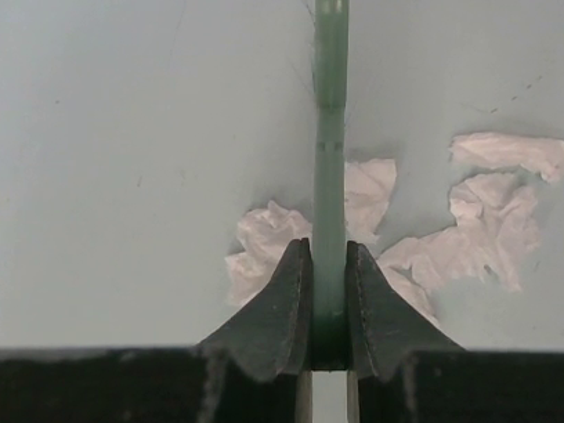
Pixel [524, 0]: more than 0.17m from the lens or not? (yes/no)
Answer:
Yes.
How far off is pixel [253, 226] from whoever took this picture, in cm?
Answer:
44.8cm.
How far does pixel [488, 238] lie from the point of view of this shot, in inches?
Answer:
15.7in.
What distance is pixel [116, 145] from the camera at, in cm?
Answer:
49.2cm.
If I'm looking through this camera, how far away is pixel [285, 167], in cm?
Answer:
45.0cm.
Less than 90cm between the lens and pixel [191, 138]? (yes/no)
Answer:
Yes.
